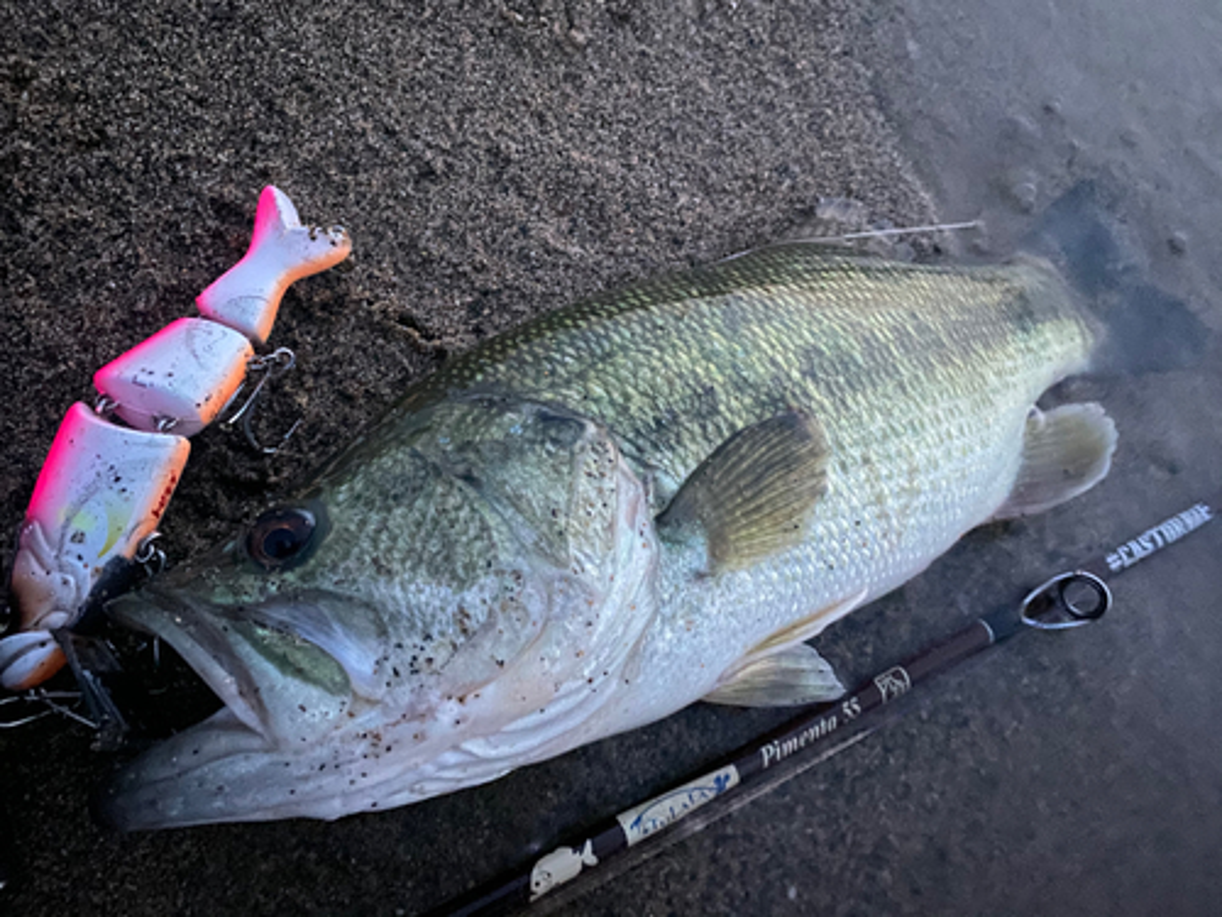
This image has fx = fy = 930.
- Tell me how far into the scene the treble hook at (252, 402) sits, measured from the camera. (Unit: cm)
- It's about 35.5 cm away.
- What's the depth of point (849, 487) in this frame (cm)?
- Close to 33.3 cm.
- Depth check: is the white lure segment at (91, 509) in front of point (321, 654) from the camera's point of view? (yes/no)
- no
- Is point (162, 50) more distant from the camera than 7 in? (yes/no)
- yes
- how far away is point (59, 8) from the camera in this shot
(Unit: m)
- The camera is 0.359 m from point (59, 8).
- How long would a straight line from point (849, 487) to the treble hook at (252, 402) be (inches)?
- They're about 8.9 in apart.
